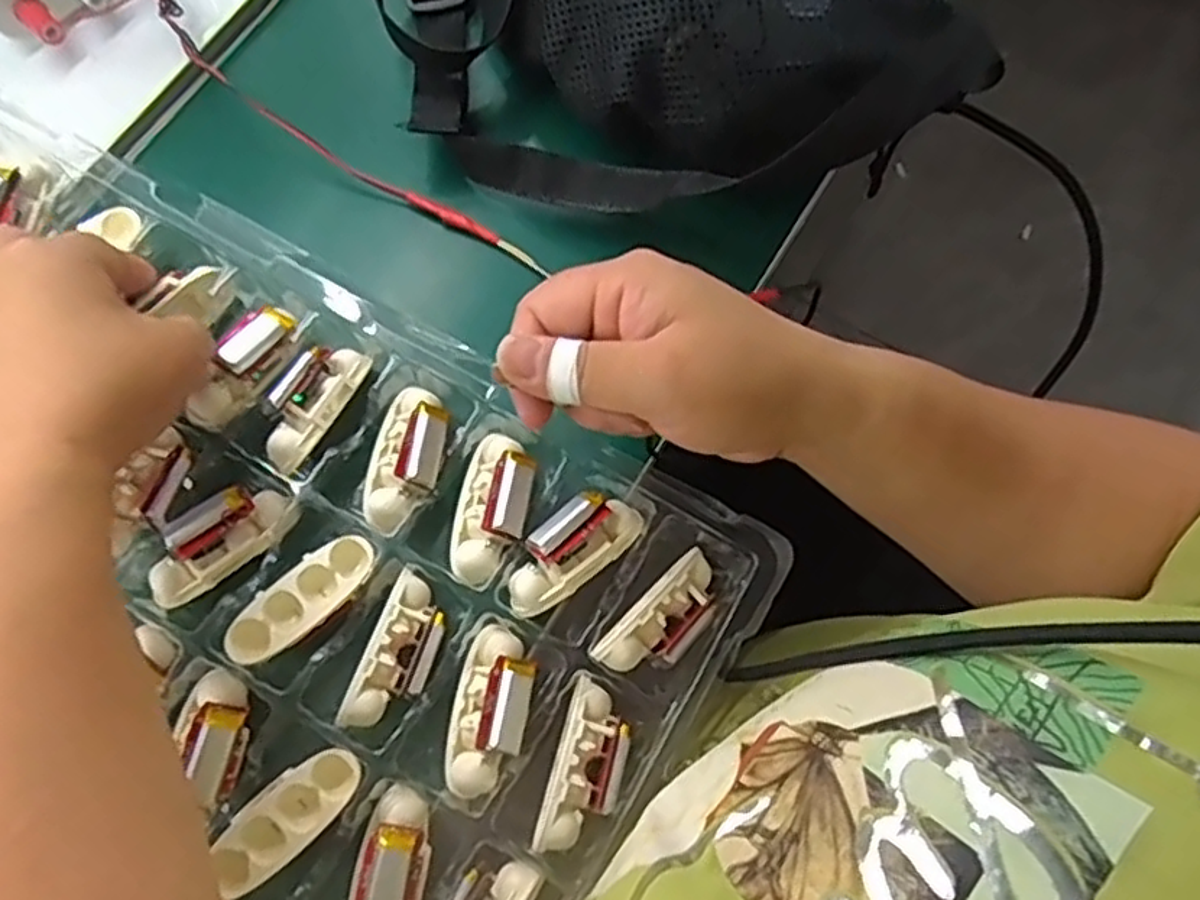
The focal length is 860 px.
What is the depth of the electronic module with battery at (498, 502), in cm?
35.8
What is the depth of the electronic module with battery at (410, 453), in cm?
36.4
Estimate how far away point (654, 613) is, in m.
0.340
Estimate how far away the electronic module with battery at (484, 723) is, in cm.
33.6
